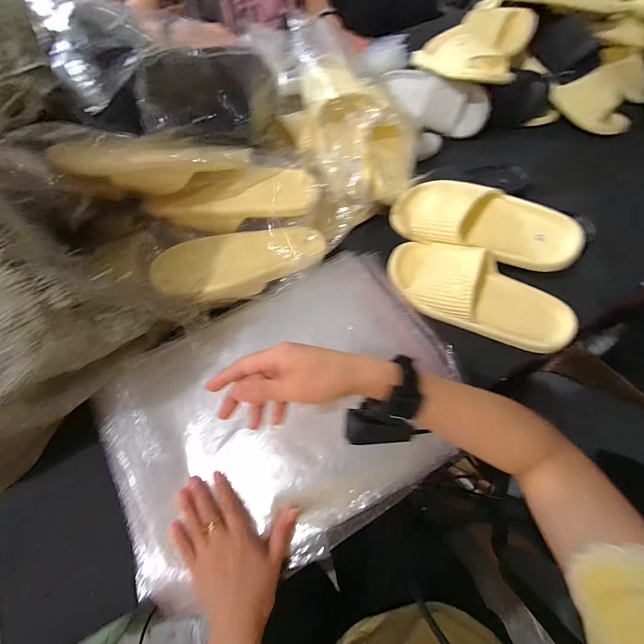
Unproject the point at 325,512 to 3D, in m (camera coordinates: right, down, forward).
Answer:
(0.004, 0.219, 0.376)

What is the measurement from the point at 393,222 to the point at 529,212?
0.198 meters

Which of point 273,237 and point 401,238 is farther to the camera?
point 401,238

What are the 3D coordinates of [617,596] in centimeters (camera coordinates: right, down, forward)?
(17.9, 16.6, 19.8)

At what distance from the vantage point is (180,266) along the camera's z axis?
437 mm

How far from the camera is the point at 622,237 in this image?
71.7cm

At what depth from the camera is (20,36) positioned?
0.364 meters

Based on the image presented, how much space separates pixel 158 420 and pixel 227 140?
1.288ft

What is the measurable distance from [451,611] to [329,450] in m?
0.278

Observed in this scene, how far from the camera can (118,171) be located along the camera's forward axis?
1.247ft

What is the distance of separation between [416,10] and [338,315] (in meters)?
1.364

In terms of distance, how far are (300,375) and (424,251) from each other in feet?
1.038

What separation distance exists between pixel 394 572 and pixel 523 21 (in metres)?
1.035

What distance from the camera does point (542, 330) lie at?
0.455m

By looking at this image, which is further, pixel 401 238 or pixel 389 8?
pixel 389 8

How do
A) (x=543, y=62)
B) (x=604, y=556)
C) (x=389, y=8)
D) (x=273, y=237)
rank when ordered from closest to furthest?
(x=604, y=556), (x=273, y=237), (x=543, y=62), (x=389, y=8)

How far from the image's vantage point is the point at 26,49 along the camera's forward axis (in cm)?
36.9

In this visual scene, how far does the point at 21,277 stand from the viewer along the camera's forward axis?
25.5 centimetres

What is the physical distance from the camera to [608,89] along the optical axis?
0.675 metres

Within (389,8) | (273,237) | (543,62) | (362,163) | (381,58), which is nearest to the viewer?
(273,237)

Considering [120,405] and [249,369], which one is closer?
[249,369]

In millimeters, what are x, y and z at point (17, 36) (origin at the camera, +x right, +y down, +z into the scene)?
(-337, -316, 362)

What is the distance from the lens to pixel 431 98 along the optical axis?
0.674m
